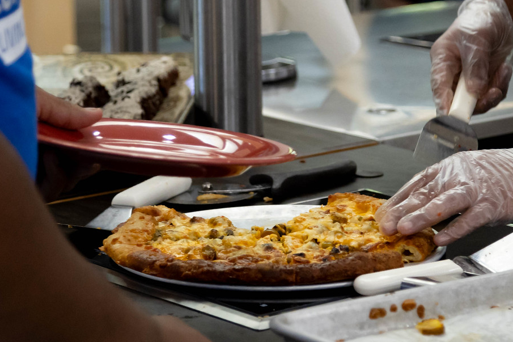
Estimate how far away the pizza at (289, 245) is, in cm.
274.8
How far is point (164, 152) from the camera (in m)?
2.807
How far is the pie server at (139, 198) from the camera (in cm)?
290.9
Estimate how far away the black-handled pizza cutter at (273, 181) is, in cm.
297.6
